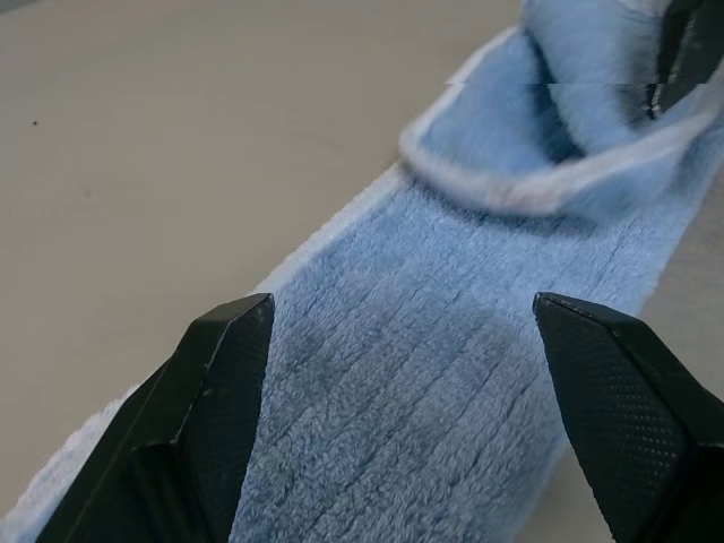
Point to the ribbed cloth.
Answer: (420, 385)
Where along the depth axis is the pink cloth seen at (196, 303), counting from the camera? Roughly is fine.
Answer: pink cloth not found
